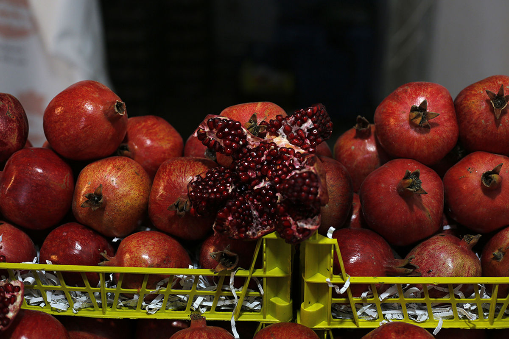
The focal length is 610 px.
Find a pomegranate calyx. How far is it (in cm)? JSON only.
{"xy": [410, 184], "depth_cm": 67.1}
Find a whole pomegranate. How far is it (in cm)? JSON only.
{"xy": [147, 257], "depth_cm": 67.8}
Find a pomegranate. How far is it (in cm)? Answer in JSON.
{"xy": [264, 176], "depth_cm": 64.3}
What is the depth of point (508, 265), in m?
0.666
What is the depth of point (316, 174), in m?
0.597
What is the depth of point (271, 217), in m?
0.639
